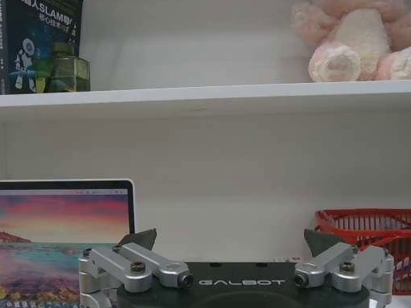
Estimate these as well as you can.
Give me the range from the camera to the laptop seen at <44, 245>. [inches] No need to be exact. Format: JSON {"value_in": 17}
Work out which of point <164, 96> and point <400, 210> is closer to the camera. Format: JSON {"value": "point <164, 96>"}
Could you estimate how far point <319, 143> is from the camera, in inches? No need to be exact. Format: JSON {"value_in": 27}
What is the distance between the camera and point <326, 187>, in inches? No need to be exact. Format: JSON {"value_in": 27}
